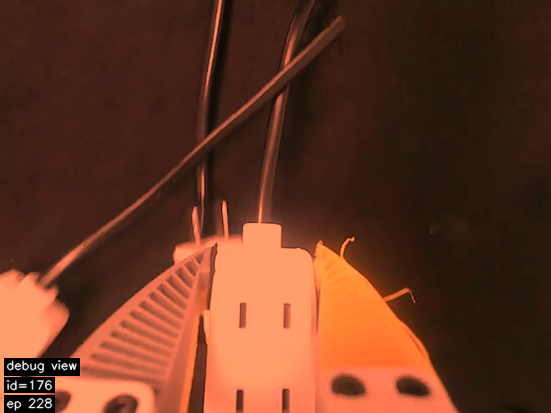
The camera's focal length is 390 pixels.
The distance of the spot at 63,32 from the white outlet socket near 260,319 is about 112 millimeters.
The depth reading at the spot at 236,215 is 144 millimeters.
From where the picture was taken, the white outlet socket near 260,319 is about 109 millimeters away.
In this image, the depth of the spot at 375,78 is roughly 146 millimeters.
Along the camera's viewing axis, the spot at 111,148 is 136 millimeters out.
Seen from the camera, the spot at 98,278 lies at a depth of 141 millimeters.
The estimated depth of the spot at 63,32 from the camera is 130 millimeters.
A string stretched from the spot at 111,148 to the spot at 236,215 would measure 49 millimeters.
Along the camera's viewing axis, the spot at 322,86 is 145 millimeters out.
